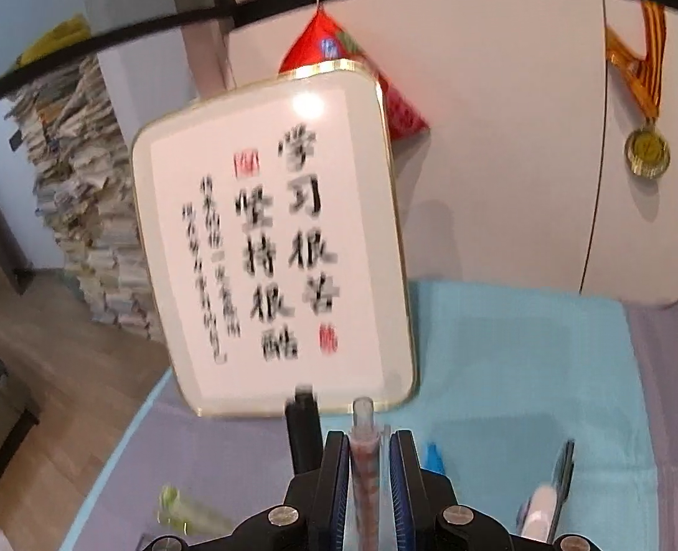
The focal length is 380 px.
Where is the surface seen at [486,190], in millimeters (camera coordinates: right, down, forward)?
(200, -124, 496)

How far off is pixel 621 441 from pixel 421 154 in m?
0.427

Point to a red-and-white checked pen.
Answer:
[366,497]

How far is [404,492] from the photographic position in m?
0.081

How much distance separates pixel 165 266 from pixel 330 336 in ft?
0.451

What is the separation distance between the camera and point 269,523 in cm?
6.8

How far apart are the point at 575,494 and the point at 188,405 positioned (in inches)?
12.38

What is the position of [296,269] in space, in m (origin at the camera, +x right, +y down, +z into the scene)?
(-0.029, -0.004, 0.257)

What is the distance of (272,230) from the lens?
255 millimetres

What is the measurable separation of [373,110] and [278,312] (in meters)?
0.150

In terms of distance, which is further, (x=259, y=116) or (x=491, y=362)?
(x=491, y=362)

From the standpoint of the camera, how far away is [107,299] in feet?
4.289

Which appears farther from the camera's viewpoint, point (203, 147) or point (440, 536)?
point (203, 147)

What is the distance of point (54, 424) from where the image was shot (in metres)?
1.052

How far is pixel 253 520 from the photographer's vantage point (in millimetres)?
69

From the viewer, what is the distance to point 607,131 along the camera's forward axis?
1.211 feet

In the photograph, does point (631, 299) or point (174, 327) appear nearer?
point (174, 327)

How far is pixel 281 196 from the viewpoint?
0.250 meters
